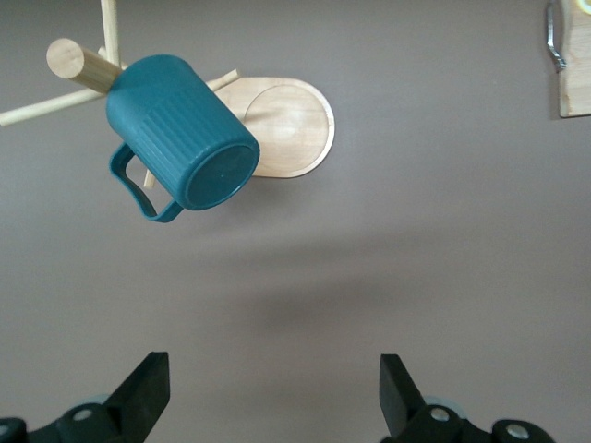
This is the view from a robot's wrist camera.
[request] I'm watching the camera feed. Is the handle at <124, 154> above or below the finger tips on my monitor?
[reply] above
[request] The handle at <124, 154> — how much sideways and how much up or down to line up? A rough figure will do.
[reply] left by 135 millimetres and up by 110 millimetres
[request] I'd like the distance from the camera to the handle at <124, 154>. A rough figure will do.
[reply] ~297 millimetres
